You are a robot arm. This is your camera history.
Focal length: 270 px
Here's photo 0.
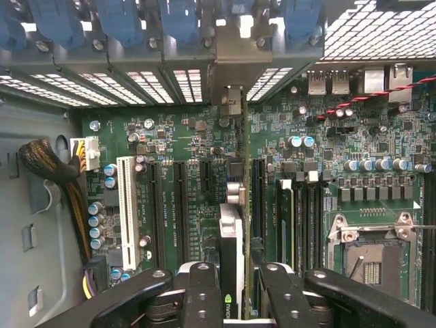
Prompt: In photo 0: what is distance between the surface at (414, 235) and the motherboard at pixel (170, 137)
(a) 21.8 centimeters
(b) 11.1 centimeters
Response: a

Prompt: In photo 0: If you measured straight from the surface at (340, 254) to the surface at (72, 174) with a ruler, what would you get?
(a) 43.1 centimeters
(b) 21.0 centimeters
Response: b

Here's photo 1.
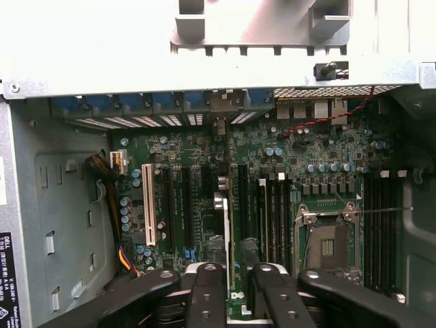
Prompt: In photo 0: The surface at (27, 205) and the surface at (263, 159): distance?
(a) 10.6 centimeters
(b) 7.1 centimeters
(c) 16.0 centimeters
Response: c

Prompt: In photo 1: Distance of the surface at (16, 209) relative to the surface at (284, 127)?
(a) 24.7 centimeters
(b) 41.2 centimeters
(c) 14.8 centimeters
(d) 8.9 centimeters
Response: a

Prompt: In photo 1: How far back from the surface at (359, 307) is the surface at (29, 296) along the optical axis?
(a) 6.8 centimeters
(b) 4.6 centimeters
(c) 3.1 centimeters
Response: a

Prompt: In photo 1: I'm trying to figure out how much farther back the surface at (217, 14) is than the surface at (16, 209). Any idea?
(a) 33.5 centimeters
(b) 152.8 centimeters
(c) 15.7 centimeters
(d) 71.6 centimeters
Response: c

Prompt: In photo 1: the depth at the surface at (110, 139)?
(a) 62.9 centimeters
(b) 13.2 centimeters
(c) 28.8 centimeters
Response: c

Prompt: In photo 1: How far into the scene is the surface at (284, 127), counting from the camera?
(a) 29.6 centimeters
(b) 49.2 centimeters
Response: a

